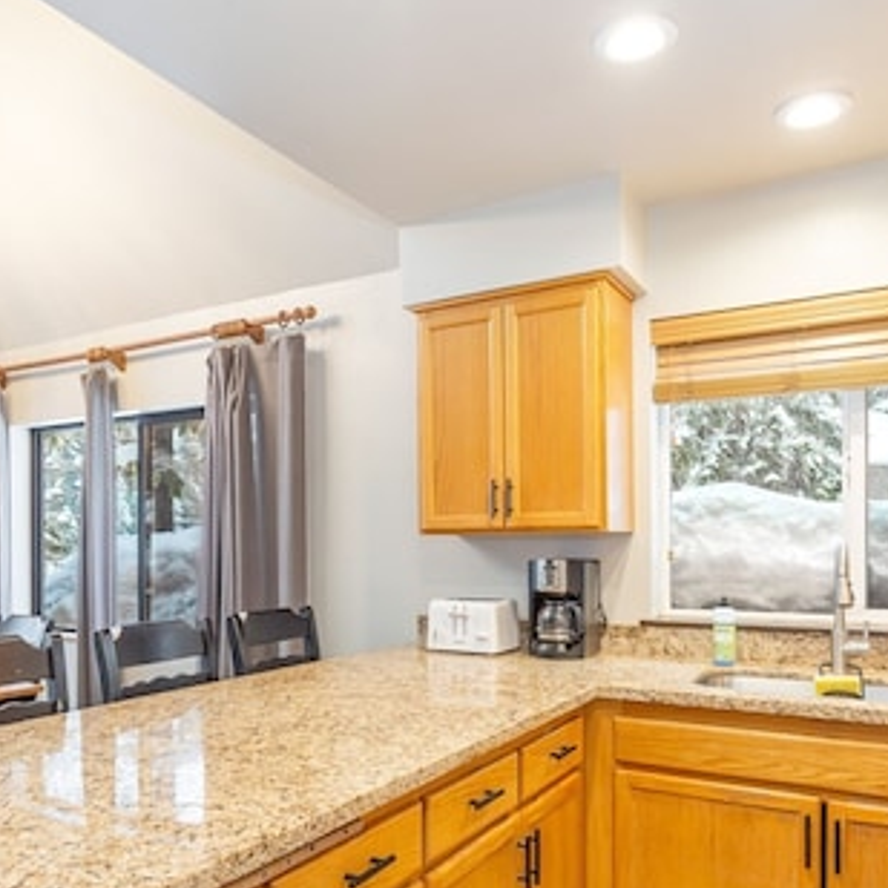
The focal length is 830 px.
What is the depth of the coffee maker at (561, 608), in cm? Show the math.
Edges: (566, 557), (566, 658)
Actual size ≈ 33.2 cm
Size in the image = 658 - 557 = 101 px
Distance = focal length · actual size / size in the image = 830 · 33.2 / 101 = 272.8 cm
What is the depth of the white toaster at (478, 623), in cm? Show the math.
Edges: (425, 625), (521, 627)
Actual size ≈ 33.1 cm
Size in the image = √((521 - 425)² + (627 - 625)²) = 96 px
Distance = focal length · actual size / size in the image = 830 · 33.1 / 96 = 286.2 cm
